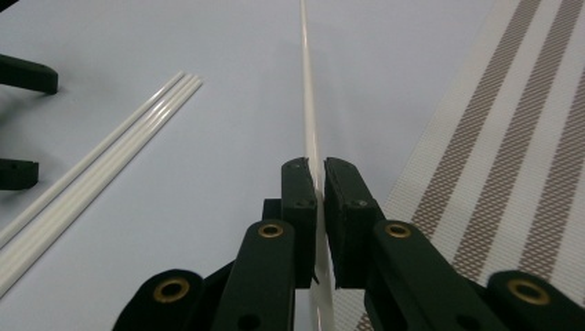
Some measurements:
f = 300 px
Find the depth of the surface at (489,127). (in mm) 161 mm
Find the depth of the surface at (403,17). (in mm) 220 mm
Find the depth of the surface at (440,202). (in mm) 146 mm
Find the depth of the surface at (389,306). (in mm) 65 mm
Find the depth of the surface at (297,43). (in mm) 228 mm
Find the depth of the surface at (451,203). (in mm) 144 mm
